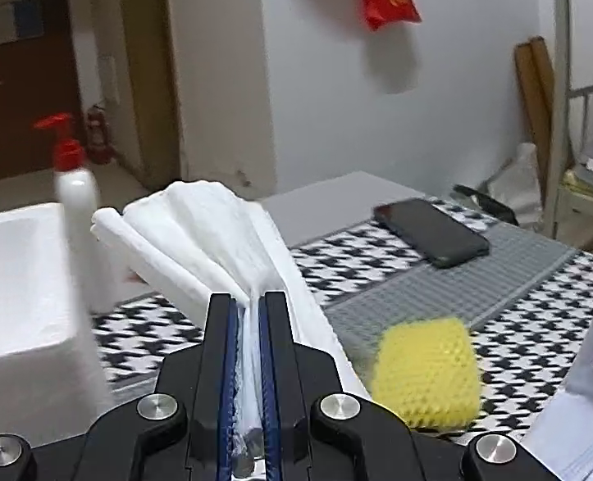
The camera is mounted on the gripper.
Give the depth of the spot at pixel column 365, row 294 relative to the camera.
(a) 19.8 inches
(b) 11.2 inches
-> a
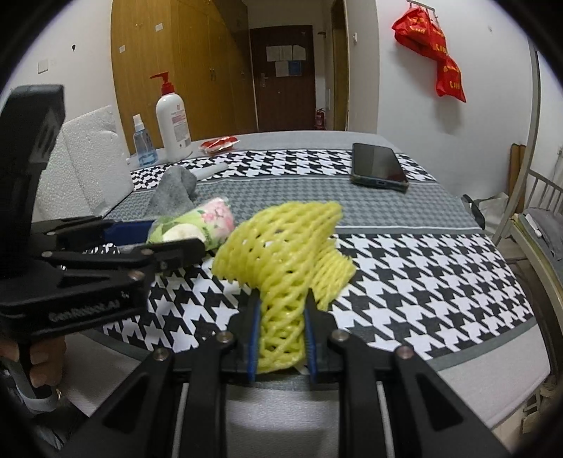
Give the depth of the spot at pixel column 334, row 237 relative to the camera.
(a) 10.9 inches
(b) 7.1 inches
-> b
